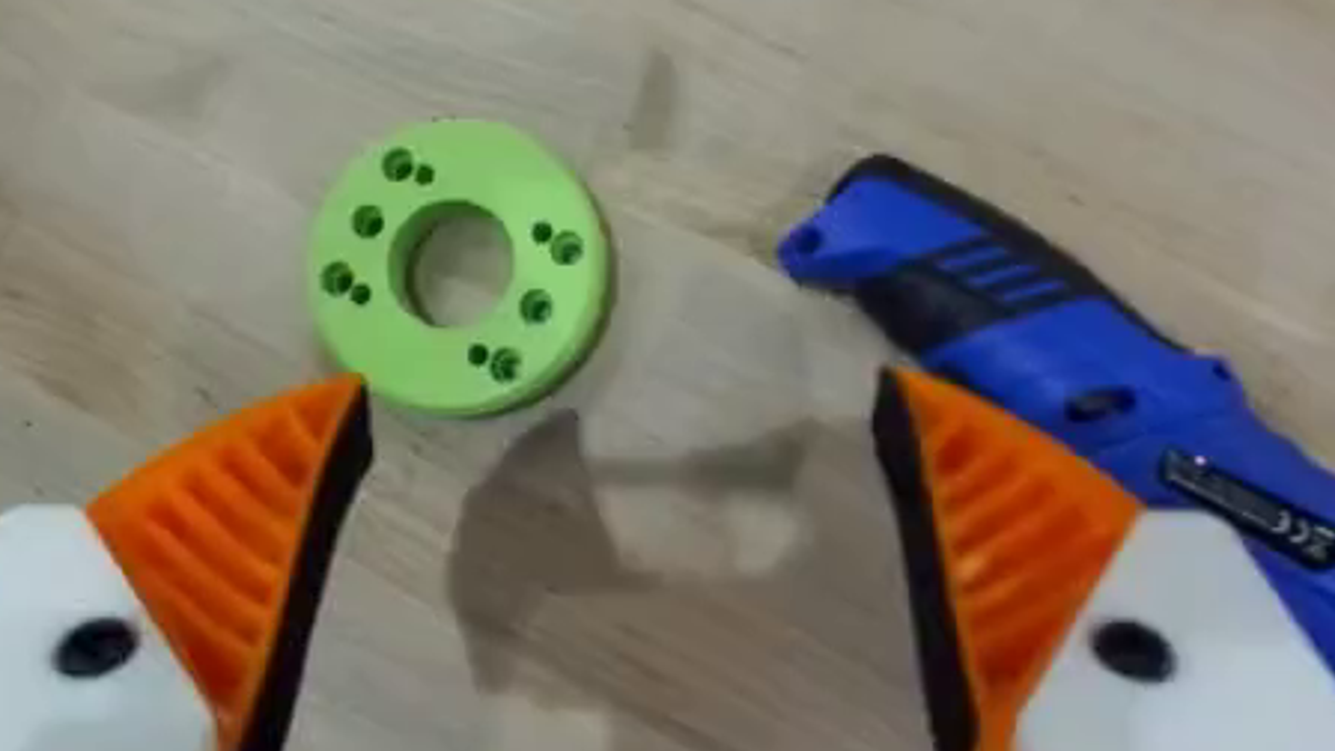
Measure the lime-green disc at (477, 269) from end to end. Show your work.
Actual size ≈ 8.9 cm
Endpoints: (310, 251), (606, 284)
Apparent size = √((606 - 310)² + (284 - 251)²) = 298 px
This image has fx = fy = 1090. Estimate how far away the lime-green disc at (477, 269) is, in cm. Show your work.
Distance from the camera = focal length × actual size / apparent size = 1090 × 8.9 / 298 = 32.6 cm
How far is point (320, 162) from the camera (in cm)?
34.9
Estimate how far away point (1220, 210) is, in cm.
31.2
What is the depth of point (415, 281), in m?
0.336
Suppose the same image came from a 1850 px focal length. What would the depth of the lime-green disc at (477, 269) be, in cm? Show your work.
Distance from the camera = focal length × actual size / apparent size = 1850 × 8.9 / 298 = 55.3 cm
